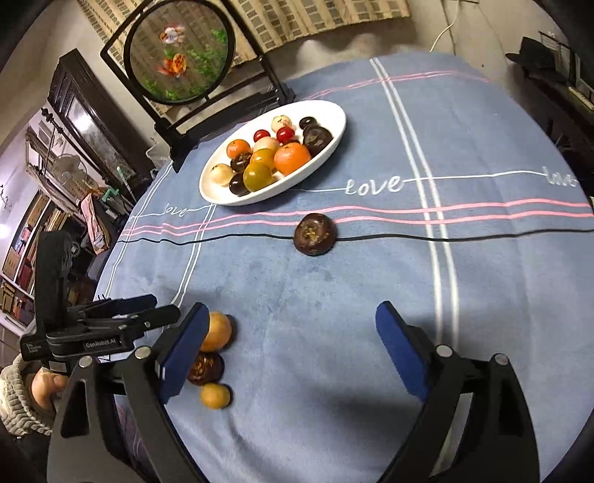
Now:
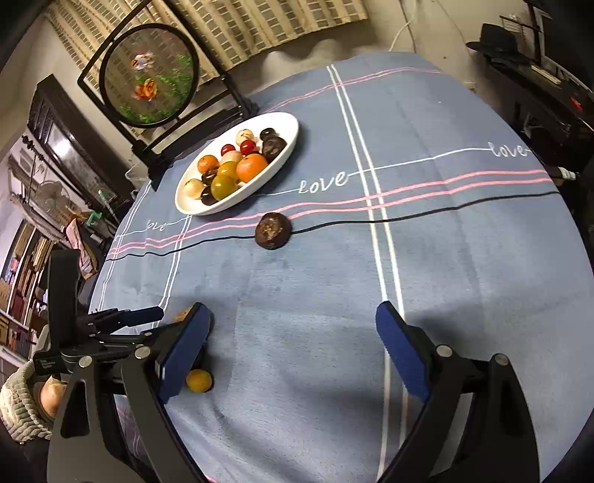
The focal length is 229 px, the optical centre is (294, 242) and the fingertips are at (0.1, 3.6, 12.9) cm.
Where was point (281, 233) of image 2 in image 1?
[326, 239]
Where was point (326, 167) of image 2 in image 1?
[378, 168]
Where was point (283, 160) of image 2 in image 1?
[328, 154]
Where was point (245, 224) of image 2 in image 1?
[281, 221]
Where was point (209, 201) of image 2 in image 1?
[240, 191]
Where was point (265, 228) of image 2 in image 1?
[307, 231]
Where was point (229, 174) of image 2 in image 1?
[265, 162]
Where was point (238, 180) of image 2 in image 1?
[274, 170]
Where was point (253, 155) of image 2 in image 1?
[294, 145]
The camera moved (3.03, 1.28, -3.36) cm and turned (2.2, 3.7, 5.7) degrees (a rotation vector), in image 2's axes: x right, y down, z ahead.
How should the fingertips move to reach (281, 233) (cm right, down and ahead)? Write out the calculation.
In image 1: (326, 239)
Lens distortion: small
With the camera's turn undone = (326, 239) rotated by (-2.2, -3.7, -5.7) degrees = (311, 245)
Disparity in x = 311 − 281 = 30 px
Pixels from centre = 311 − 294 = 17 px
Depth = (focal length × move right − pixels from centre × move ahead) / disparity = (229 × 3.03 − 17 × (-3.36)) / 30 = (693.87 − (-57.12)) / 30 = 750.99 / 30 = 25.0 cm
Right of the camera = (x − centre x) × depth / focal length = (281 − 294) × 25.0 / 229 = -1.4 cm
Down from the camera = (y − centre y) × depth / focal length = (233 − 242) × 25.0 / 229 = -1.0 cm
From the fingertips = (right, down, depth) − fingertips = (-1.4, -1.0, 25.0) − (0.1, 3.6, 12.9) = (-1.5, -4.6, 12.1) cm
Would the fingertips close on that exact spot? no
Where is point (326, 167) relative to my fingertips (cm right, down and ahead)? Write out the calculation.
In image 1: (378, 168)
Lens distortion: too large to triangulate
Estimated depth ≈ 28.5 cm
Right of the camera ≈ 4.2 cm
Down from the camera ≈ -9.8 cm
From the fingertips = (right, down, depth) − fingertips = (4.2, -9.8, 28.5) − (0.1, 3.6, 12.9) = (4.1, -13.4, 15.6) cm
Would the fingertips close on that exact spot? no
